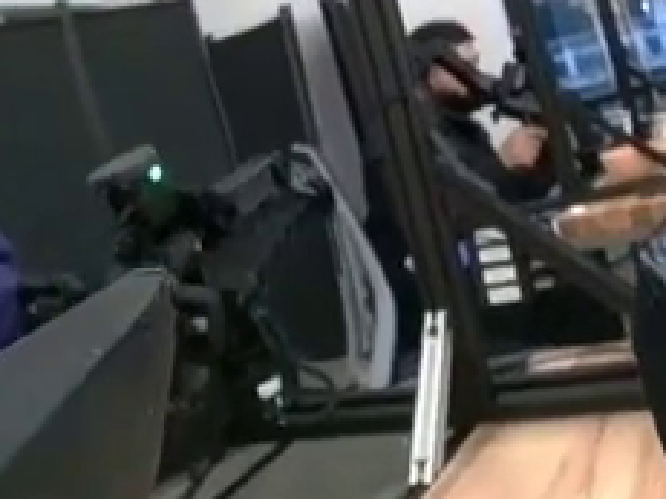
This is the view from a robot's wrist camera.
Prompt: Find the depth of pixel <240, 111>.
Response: 3.632 meters

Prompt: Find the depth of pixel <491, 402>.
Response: 0.843 meters

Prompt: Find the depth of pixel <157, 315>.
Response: 0.102 meters

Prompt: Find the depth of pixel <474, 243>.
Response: 0.815 meters

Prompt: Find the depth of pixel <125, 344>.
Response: 0.091 meters

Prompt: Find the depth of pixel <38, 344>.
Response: 0.086 meters

